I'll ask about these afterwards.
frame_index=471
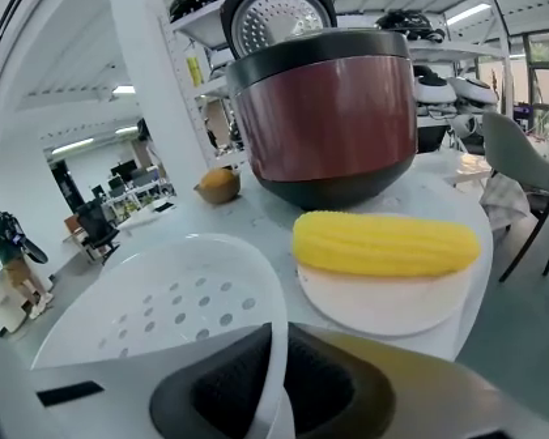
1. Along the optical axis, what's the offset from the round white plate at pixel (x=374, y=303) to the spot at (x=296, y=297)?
33 millimeters
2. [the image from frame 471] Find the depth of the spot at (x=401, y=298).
129 millimeters
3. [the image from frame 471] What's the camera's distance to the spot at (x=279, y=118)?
181 millimeters
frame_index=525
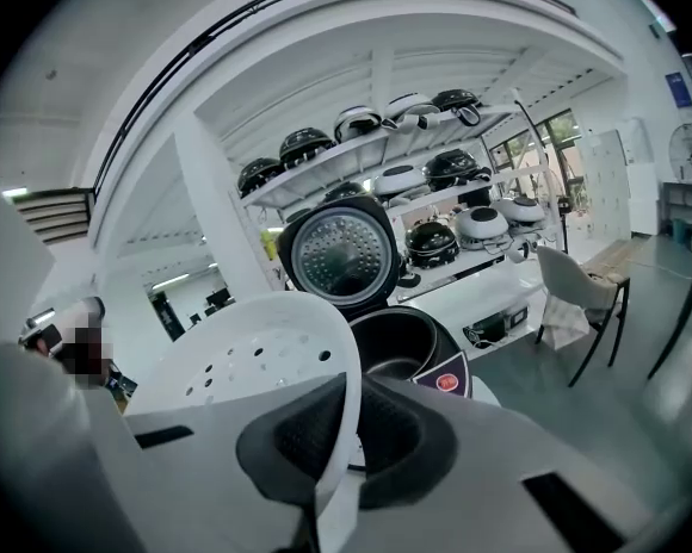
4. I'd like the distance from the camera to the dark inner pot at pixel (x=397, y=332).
393 millimeters
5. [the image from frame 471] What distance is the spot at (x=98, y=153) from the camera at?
4413 millimeters
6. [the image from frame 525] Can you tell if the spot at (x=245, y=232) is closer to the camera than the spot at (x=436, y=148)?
yes
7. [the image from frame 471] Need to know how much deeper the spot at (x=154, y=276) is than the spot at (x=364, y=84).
34 millimeters
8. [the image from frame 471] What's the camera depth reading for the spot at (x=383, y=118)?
161 millimeters
